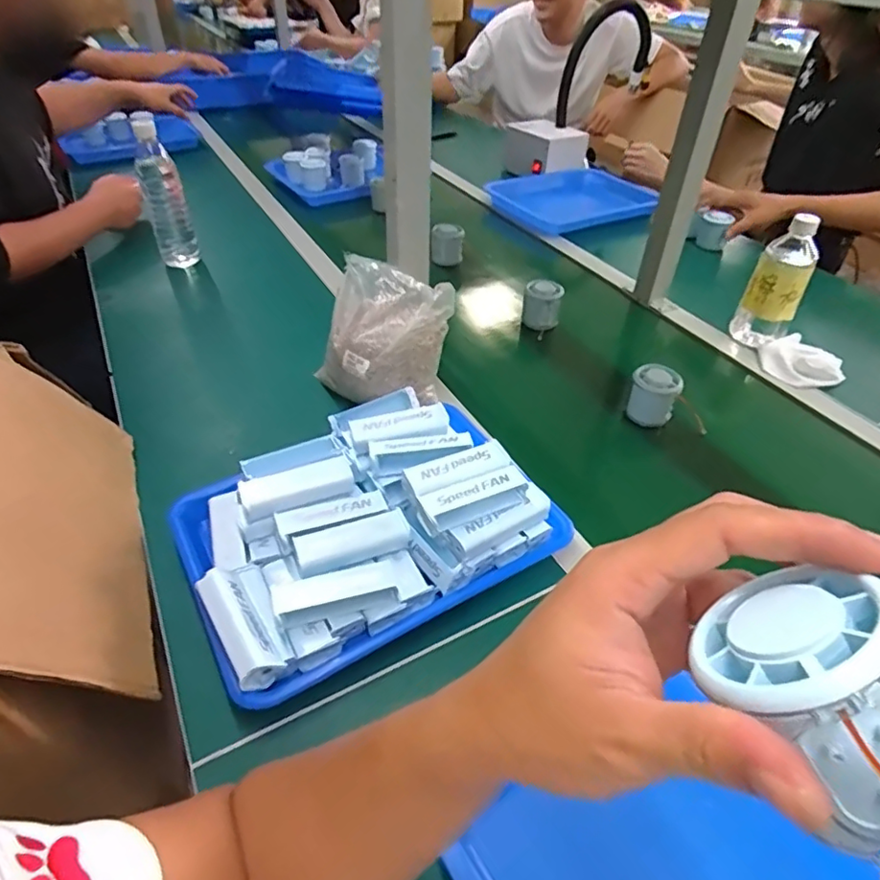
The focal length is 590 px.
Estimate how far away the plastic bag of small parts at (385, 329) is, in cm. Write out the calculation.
Edge pixels: (392, 266), (358, 403)
True size: about 17.1 cm
Size in pixels = sqrt((392 - 358)^2 + (403 - 266)^2) = 141 px
Distance from the camera = focal length * true size / size in pixels = 590 * 17.1 / 141 = 71.6 cm
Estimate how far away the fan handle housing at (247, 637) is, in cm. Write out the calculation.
Edge pixels: (215, 567), (269, 687)
True size: about 10.6 cm
Size in pixels = sqrt((269 - 215)^2 + (687 - 567)^2) = 132 px
Distance from the camera = focal length * true size / size in pixels = 590 * 10.6 / 132 = 47.4 cm
